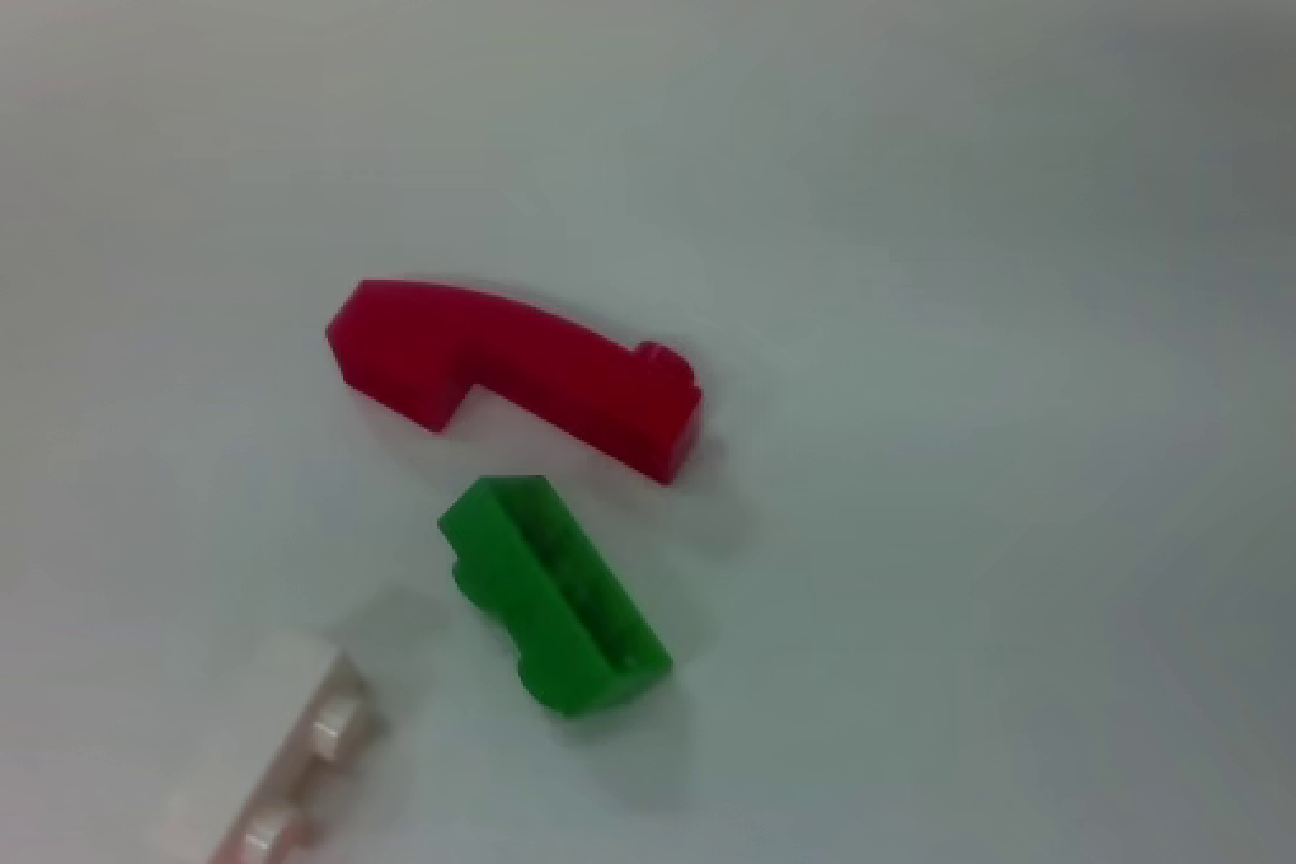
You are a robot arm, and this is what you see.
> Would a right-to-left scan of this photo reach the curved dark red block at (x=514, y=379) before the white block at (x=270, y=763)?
yes
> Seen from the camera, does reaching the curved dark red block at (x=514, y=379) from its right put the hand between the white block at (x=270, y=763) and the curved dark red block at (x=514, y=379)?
no
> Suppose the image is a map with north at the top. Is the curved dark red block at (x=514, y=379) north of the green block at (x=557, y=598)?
yes
